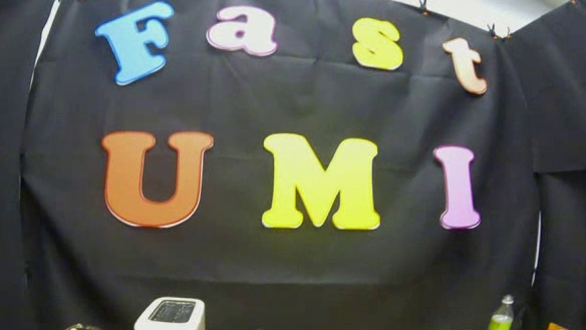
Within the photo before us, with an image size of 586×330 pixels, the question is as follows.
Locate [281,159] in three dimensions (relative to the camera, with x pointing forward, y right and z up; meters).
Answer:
(0.892, -0.031, 0.016)

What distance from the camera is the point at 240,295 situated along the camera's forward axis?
77.0cm

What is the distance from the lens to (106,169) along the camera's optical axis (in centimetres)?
76.1

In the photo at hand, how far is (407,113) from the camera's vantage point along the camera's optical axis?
39.57 inches

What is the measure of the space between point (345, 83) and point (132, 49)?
26.49 inches

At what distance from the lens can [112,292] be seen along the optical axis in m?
0.690

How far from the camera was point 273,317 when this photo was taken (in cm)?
77.1

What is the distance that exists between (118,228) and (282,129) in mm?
549

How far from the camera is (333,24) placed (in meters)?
1.051

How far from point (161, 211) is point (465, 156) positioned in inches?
38.20

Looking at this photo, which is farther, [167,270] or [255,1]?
[255,1]

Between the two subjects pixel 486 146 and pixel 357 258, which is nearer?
pixel 357 258

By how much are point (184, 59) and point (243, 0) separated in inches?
14.71

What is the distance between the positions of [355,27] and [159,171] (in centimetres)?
88.1

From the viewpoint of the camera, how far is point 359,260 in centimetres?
85.6

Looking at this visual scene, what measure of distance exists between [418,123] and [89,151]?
0.998 meters

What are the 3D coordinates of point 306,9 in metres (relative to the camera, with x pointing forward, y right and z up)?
(1.060, 0.079, 0.656)

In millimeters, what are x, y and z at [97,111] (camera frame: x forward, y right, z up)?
(790, -542, 199)

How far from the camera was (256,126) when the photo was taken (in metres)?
0.902

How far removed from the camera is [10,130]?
626mm

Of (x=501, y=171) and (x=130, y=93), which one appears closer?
(x=130, y=93)
